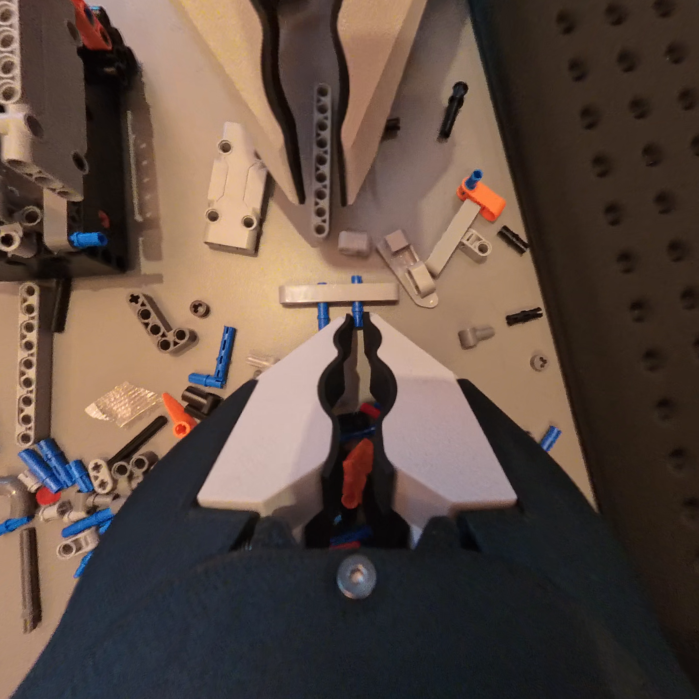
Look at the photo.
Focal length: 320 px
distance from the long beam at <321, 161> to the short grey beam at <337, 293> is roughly 2.5 in
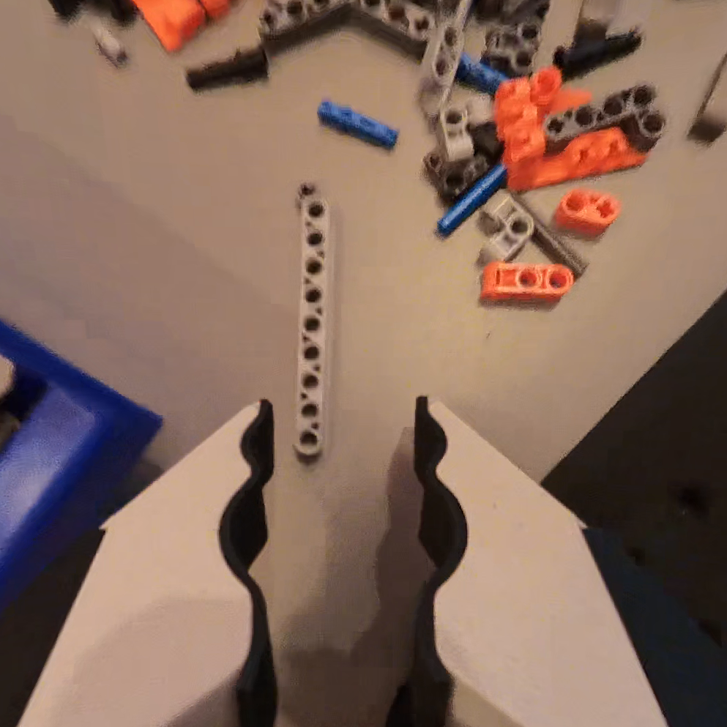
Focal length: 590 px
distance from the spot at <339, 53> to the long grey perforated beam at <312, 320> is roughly 3.2 in
